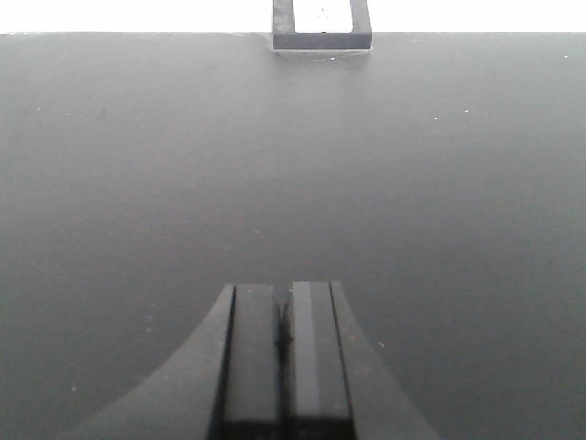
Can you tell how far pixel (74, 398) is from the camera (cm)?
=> About 23.4cm.
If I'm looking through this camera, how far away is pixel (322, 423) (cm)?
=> About 7.3cm.
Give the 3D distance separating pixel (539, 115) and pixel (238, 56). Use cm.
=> About 40.0cm.
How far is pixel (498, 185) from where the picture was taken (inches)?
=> About 15.8in.
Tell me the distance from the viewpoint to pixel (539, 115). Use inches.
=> About 20.3in.
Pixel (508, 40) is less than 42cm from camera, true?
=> No.
